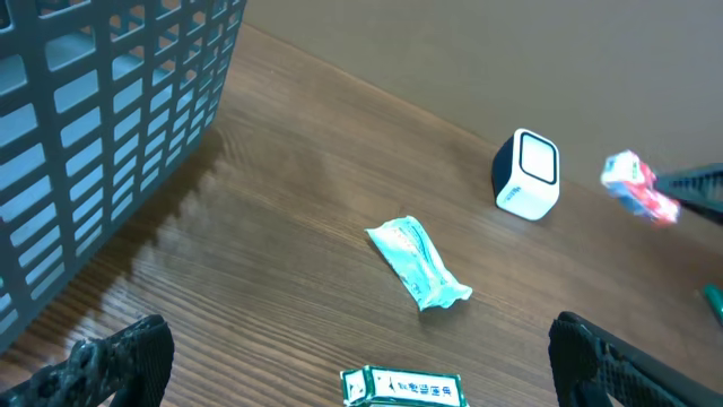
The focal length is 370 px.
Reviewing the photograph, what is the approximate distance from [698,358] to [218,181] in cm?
71.4

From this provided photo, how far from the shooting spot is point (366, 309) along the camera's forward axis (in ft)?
1.231

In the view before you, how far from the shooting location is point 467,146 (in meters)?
0.678

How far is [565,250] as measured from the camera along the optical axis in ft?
1.913

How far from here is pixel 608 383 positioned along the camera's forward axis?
7.2 cm

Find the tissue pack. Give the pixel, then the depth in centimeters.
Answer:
[638,185], 37.1 centimeters

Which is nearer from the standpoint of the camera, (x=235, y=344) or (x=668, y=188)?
(x=235, y=344)

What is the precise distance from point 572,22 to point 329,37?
39.3 cm

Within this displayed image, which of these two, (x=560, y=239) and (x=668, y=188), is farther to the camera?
(x=560, y=239)

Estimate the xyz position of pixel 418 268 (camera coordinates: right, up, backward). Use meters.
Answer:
(0.062, -0.071, -0.409)

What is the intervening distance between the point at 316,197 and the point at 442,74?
1.191ft

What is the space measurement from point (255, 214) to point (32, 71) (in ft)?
0.857

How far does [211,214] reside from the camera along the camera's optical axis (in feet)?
1.233

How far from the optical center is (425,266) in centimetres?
40.9

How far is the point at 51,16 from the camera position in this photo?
0.463 ft

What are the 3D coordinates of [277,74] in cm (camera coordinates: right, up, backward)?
(-13.8, 21.0, -58.9)

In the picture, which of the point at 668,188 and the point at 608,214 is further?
the point at 608,214

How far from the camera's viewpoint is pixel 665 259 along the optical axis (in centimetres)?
69.5
